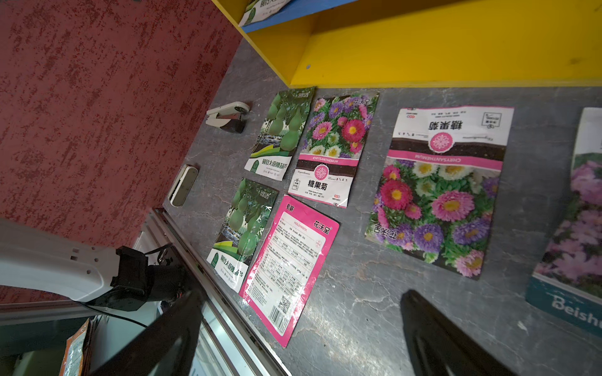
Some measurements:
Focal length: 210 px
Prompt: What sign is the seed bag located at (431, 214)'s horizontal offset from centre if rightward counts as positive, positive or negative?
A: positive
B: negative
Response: A

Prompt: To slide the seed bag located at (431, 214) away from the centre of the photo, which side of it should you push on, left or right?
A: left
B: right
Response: A

